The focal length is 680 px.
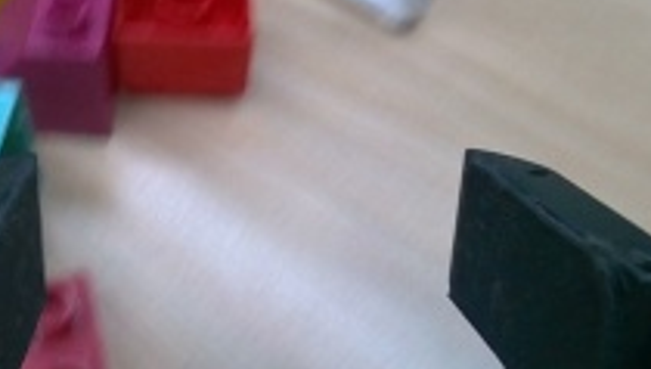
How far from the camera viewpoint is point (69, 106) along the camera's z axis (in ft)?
0.470

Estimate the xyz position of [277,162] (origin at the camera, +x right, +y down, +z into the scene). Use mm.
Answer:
(-12, -5, 159)

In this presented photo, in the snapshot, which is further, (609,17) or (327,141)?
(609,17)

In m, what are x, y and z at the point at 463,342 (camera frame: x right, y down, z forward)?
(0.026, 0.031, 0.141)

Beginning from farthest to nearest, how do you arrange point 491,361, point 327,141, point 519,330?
point 327,141 > point 491,361 > point 519,330

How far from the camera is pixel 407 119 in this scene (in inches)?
6.86

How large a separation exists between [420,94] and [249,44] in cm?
5.1

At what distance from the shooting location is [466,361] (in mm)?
139

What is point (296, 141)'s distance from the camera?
164 millimetres

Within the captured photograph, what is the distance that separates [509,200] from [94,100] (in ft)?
0.305

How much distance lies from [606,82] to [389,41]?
2.26 inches

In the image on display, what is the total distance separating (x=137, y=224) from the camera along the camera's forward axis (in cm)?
14.2

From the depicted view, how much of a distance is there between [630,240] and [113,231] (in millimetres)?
99

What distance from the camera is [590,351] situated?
2.94 inches

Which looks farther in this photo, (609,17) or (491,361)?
(609,17)

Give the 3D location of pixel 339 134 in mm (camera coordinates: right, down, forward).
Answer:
(3, -12, 168)

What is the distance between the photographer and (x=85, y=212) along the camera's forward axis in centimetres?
14.2

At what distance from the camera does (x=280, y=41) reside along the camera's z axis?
18.3cm

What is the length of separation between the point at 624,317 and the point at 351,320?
7.3 centimetres

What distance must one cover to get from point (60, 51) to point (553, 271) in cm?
10.0

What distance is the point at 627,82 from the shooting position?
0.196 m

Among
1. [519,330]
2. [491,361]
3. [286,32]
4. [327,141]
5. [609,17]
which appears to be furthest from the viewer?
[609,17]

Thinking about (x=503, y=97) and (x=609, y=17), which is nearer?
(x=503, y=97)
